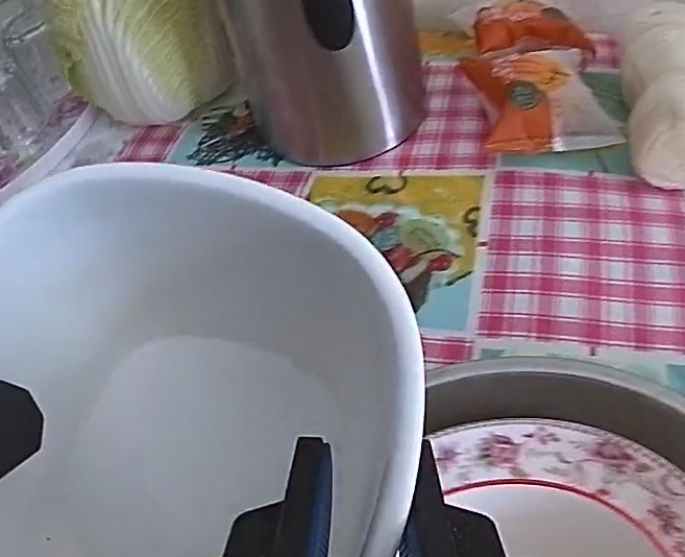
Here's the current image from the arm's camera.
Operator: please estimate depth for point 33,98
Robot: 49.0 cm
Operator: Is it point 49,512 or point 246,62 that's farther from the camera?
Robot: point 246,62
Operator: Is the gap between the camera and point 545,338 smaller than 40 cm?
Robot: yes
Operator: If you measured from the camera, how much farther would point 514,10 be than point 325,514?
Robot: 33.6 cm
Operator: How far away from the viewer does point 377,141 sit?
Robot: 42.5 cm
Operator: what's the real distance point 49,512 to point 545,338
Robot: 25.3 cm
